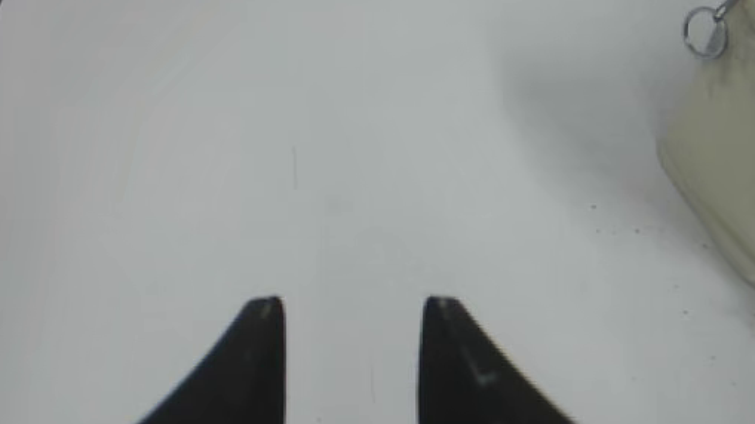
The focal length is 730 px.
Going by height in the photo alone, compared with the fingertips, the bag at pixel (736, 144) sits higher.
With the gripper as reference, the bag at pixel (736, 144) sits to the right.
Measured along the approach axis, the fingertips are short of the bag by 28.6 centimeters.
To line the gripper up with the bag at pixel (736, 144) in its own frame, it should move 22.0 centimeters to the right and 7.0 centimeters down.
